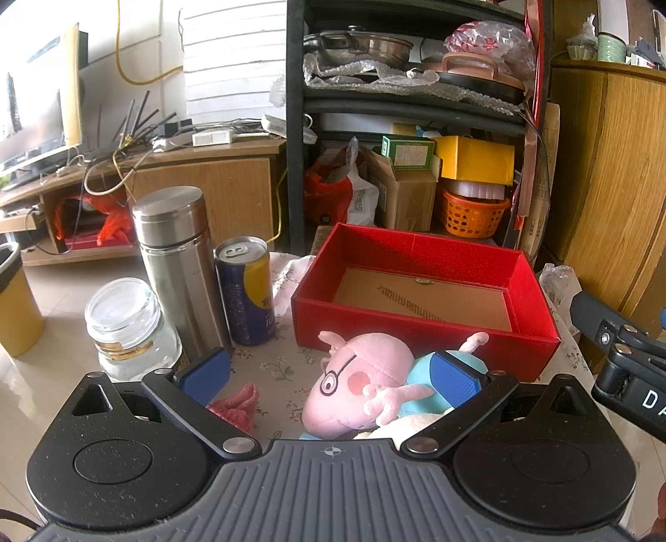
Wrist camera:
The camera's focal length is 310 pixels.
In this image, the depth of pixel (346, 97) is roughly 56.3 cm.
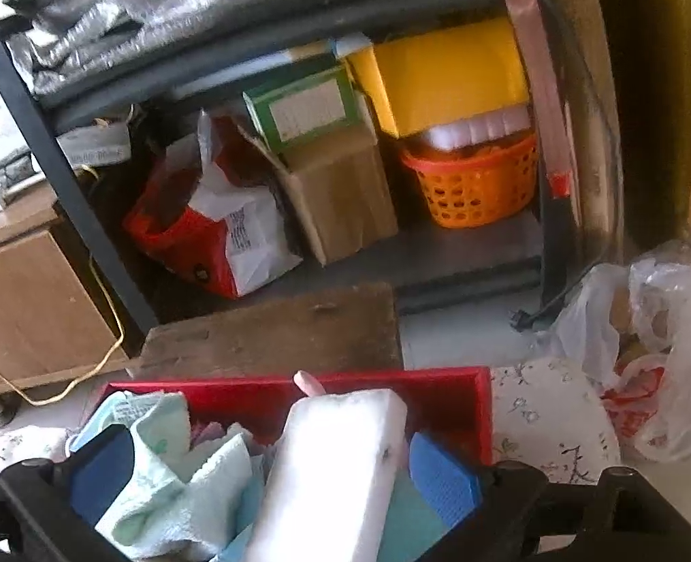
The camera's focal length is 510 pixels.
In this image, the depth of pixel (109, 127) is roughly 67.2 cm.
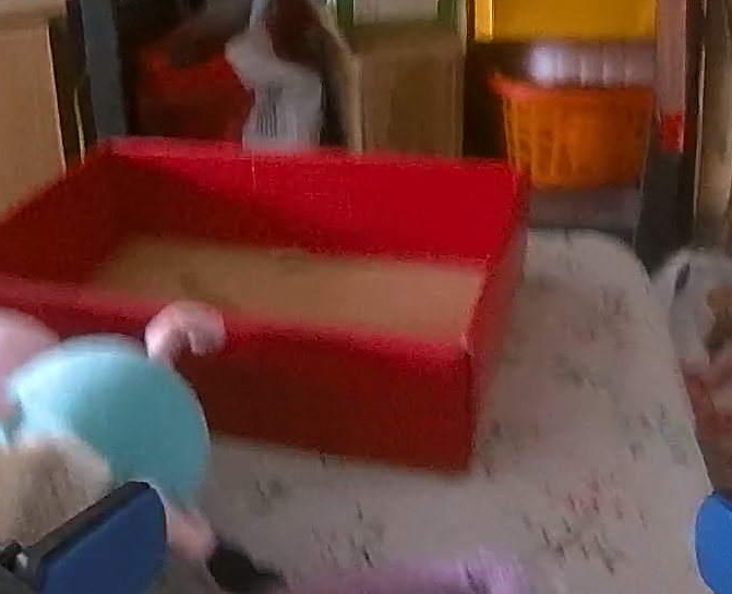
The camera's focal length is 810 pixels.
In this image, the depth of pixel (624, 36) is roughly 77.1 cm.
